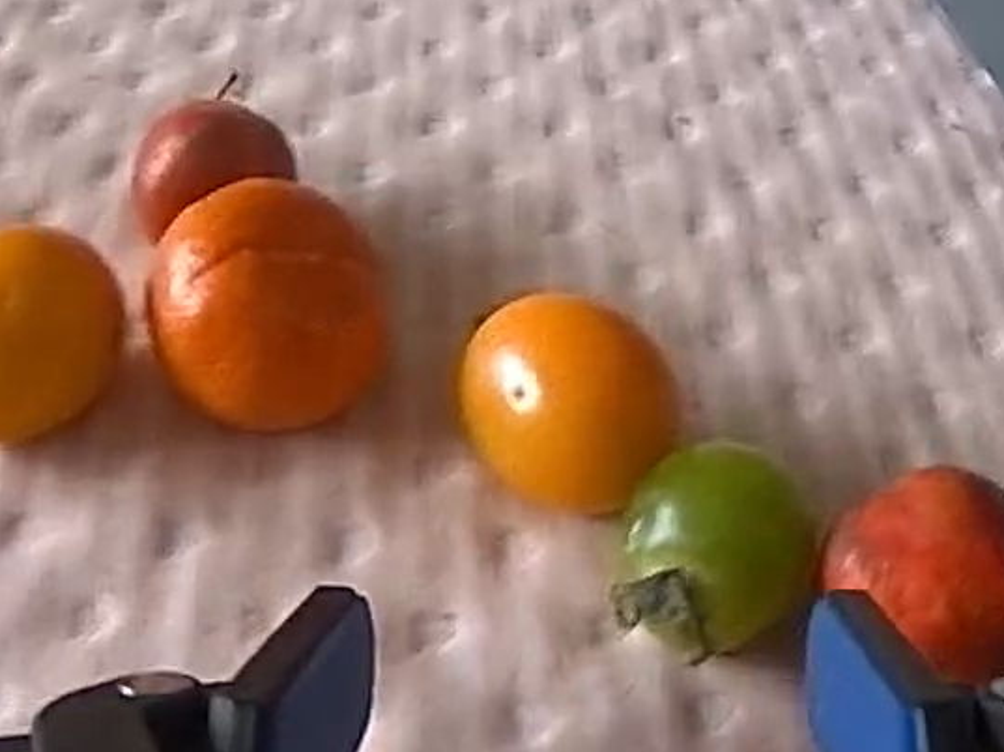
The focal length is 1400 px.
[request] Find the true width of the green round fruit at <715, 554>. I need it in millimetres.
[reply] 27 mm
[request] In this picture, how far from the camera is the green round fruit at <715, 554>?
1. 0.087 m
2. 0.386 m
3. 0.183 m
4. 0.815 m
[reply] 3.
